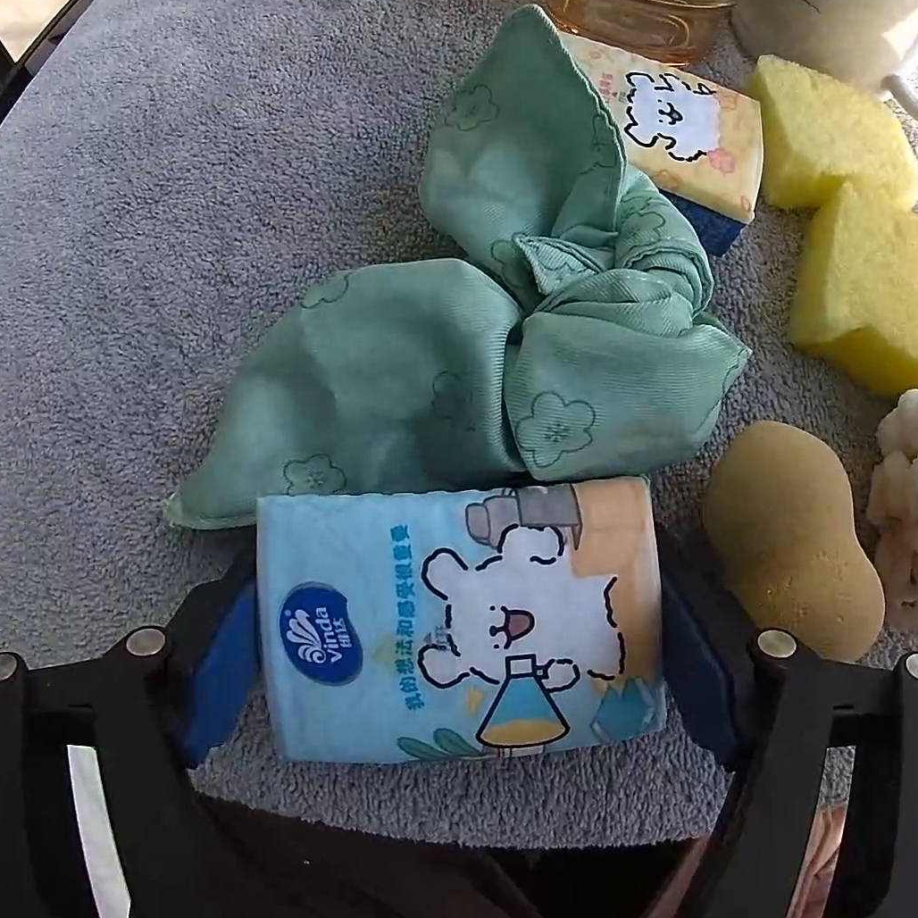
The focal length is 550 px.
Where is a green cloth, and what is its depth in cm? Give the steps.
Position in the image: (569, 352)
Endpoints: (359, 269), (624, 473)
Apparent size = sqrt((624 - 359)^2 + (473 - 269)^2) = 334 px
Physical size: about 6.4 cm
Depth = focal length * physical size / apparent size = 550 * 6.4 / 334 = 10.5 cm
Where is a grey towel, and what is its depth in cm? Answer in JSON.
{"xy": [251, 86], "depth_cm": 16.9}
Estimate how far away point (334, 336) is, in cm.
10.4
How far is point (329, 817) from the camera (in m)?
0.097
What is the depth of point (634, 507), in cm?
9.4
